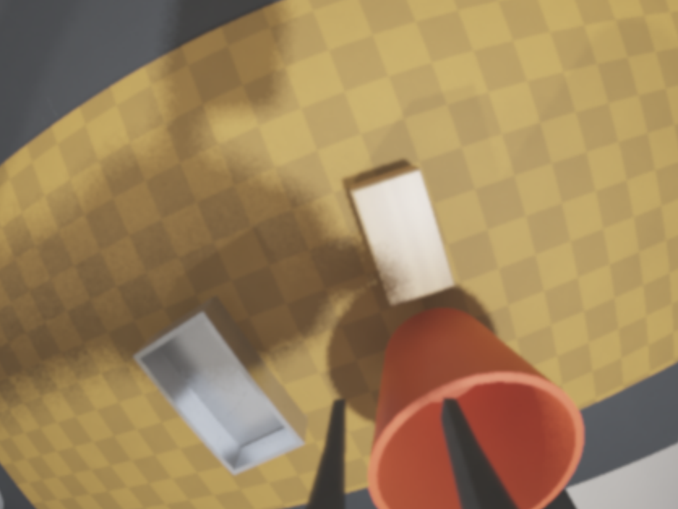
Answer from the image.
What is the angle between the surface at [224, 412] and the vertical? 89 degrees
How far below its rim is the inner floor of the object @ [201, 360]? 1.9 centimeters
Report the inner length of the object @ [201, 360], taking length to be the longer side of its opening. 7.8 centimeters
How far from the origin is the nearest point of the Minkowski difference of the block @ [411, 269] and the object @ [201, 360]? 7.3 centimeters
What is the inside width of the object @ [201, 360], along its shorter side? 4.2 centimeters
